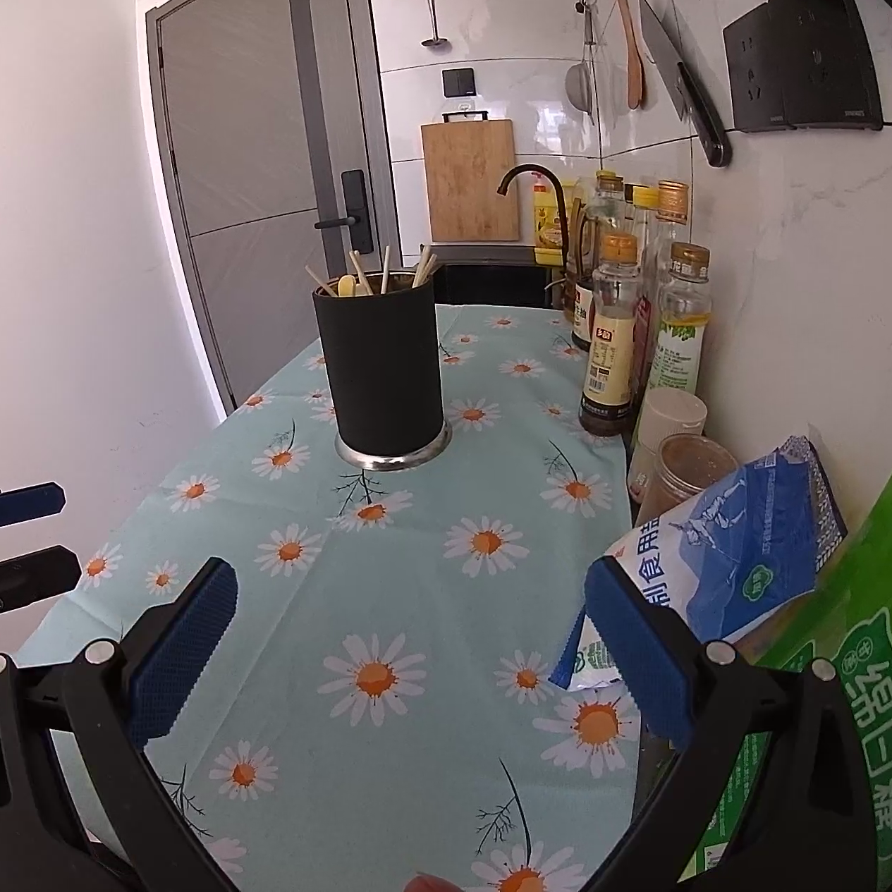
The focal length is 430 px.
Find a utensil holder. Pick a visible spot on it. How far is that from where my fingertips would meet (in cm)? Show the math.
Where the fingertips would meet: pixel (412, 563), depth ~ 12.9 cm
Utensil holder: pixel (379, 343), depth ~ 34.8 cm
Forward = object depth - fingertip depth = 34.8 - 12.9 = 21.9 cm
Right of the fingertips ~ -2.5 cm
Down from the fingertips ~ -11.9 cm
Distance = sqrt(forward**2 + right**2 + down**2) = sqrt(21.9**2 + (-2.5)**2 + (-11.9)**2) = 25.0 cm
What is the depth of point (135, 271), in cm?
132.3
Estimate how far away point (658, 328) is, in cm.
33.6
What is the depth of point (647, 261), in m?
0.323
